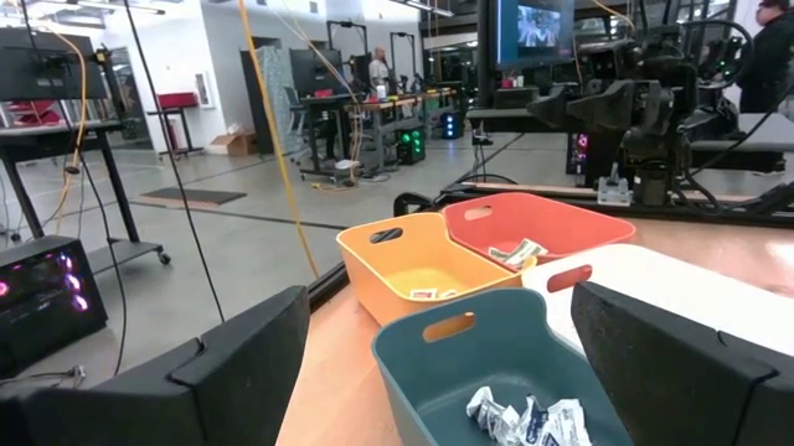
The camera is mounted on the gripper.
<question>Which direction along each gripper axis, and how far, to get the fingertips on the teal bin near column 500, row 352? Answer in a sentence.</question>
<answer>Using the gripper's own axes, the move from the fingertips to the teal bin near column 500, row 352 is 0.074 m to the right, 0.159 m down and 0.185 m forward.</answer>
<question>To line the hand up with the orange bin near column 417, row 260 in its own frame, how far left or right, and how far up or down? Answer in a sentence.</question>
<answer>To line the gripper up with the orange bin near column 417, row 260 in its own frame, it should move 0.011 m to the right and 0.167 m down.</answer>
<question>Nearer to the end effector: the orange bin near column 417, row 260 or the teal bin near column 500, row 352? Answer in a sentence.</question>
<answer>Comparing distances from the fingertips to the teal bin near column 500, row 352 and to the orange bin near column 417, row 260, the shorter one belongs to the teal bin.</answer>
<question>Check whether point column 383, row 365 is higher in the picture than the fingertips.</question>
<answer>No.</answer>
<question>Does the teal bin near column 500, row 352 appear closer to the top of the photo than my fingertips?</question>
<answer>No.</answer>
